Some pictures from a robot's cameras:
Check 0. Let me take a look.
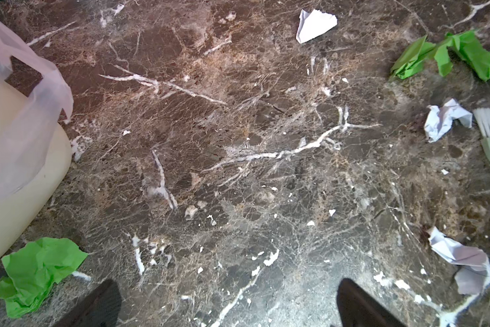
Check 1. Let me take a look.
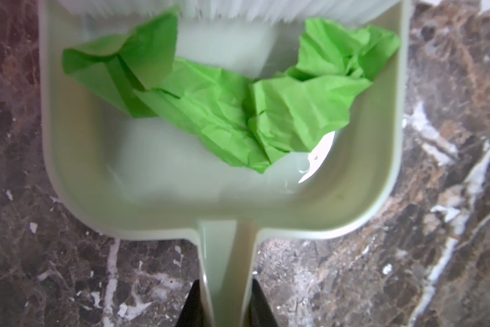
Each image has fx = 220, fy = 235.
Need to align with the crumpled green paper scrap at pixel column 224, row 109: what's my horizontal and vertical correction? Go 0.0 centimeters to the right and 6.7 centimeters up.
